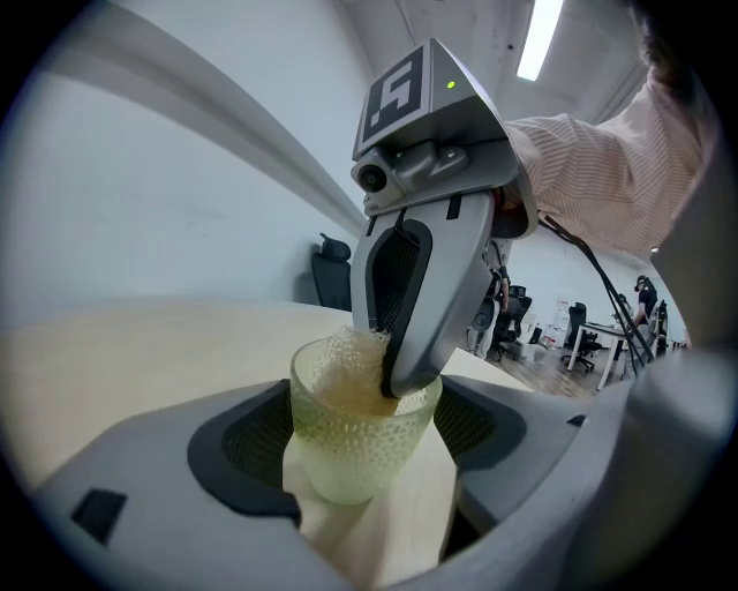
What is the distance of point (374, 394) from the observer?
0.084 meters

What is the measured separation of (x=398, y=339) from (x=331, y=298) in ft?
3.190

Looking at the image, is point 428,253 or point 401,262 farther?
point 401,262

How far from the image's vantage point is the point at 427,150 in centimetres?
8.6

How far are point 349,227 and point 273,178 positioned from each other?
2.926 ft

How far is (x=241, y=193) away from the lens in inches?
21.28

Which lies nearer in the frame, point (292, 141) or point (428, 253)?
point (428, 253)

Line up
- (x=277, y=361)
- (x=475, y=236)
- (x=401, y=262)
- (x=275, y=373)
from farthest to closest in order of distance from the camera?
(x=277, y=361) > (x=275, y=373) > (x=401, y=262) > (x=475, y=236)

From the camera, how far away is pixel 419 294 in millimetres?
94

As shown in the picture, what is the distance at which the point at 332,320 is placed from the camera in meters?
0.489

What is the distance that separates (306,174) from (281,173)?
17.4cm

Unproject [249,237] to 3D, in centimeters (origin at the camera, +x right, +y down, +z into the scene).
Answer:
(-48.8, -24.1, 63.3)

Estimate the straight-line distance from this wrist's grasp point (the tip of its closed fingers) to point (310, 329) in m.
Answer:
0.305

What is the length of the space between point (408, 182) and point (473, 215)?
0.047 meters

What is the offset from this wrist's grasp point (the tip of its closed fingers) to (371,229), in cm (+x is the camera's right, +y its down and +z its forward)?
(-0.3, -10.4, 1.9)

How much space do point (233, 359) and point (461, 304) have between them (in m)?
0.274

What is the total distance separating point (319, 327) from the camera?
1.352 ft

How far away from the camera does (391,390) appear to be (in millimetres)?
95

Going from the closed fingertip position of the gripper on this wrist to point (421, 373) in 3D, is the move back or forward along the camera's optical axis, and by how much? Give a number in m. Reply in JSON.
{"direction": "back", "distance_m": 0.021}

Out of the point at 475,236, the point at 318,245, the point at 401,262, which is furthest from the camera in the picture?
the point at 318,245

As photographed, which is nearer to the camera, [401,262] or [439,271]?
[439,271]

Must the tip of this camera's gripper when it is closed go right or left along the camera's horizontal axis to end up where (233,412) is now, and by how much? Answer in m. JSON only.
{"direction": "left", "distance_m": 0.051}

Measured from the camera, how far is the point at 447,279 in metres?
0.084

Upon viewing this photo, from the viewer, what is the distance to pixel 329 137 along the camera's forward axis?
771 mm

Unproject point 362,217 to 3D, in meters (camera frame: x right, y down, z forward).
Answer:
(-0.030, -0.696, 1.494)

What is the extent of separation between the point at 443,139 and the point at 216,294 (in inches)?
29.95

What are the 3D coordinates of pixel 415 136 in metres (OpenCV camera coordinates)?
(0.031, -0.100, 0.085)
